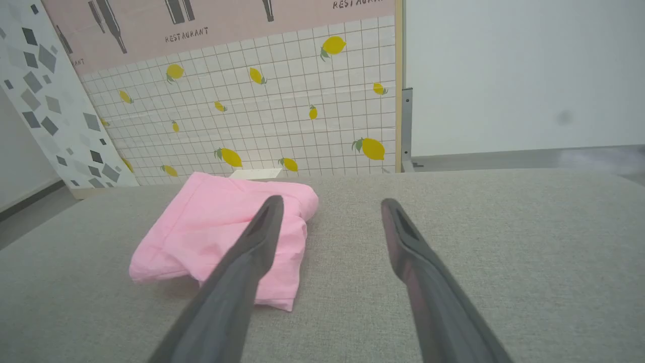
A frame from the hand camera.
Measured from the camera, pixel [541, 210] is 286 millimetres away.
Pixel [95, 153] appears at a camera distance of 1189 millimetres.
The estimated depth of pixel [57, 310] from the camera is 259 millimetres.
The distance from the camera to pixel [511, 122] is 916 millimetres.
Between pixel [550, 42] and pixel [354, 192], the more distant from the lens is pixel [550, 42].
